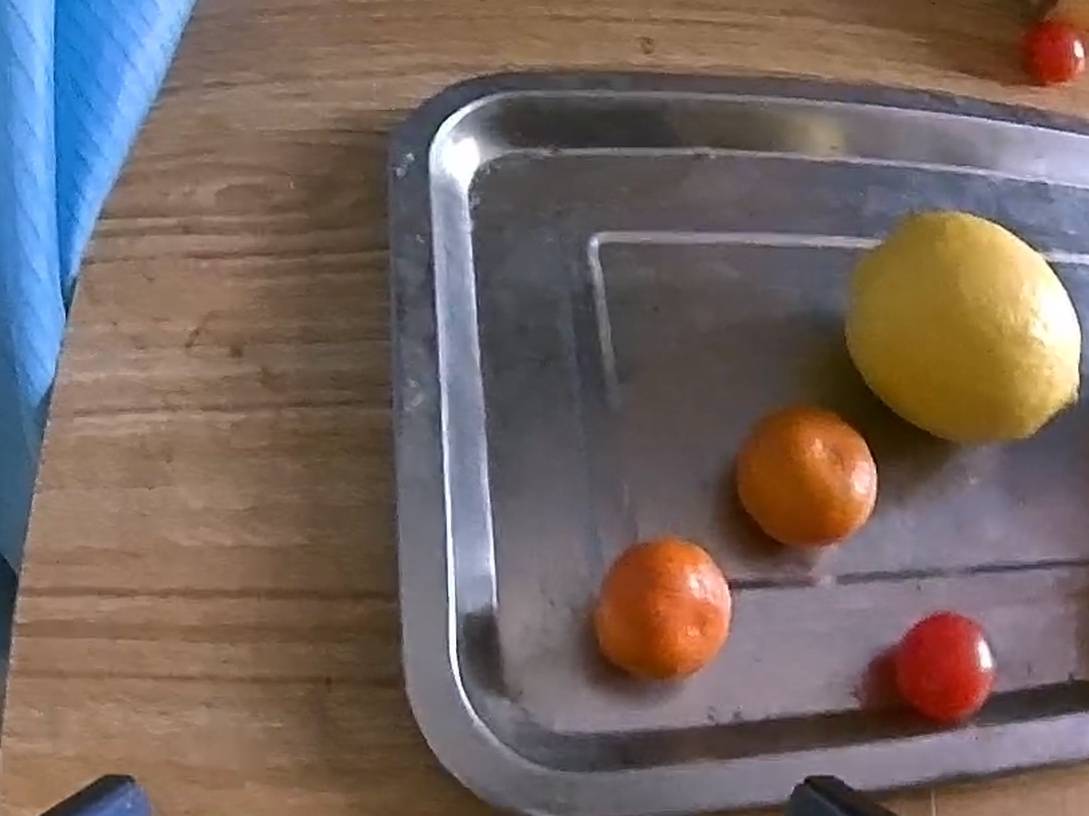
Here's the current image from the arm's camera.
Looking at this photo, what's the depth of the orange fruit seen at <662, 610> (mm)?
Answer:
199 mm
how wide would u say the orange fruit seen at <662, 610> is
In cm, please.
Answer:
2.9 cm
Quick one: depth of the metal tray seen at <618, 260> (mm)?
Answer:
257 mm
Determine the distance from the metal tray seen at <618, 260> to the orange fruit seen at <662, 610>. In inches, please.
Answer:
4.2 in
